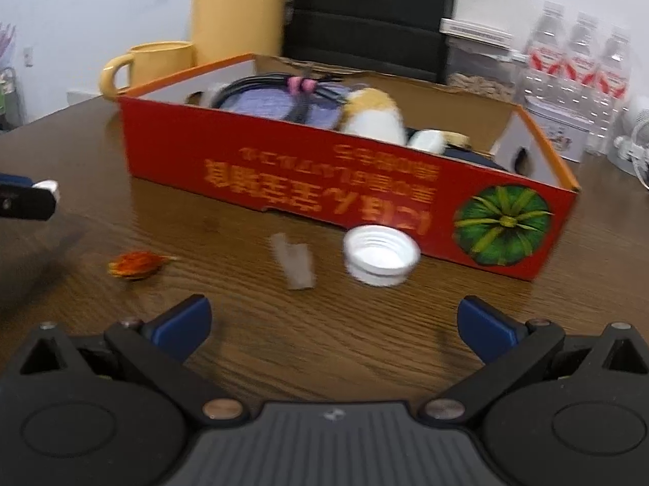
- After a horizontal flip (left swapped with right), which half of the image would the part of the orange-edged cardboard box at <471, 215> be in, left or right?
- left
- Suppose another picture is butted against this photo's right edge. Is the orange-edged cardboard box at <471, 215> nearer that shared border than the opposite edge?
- yes
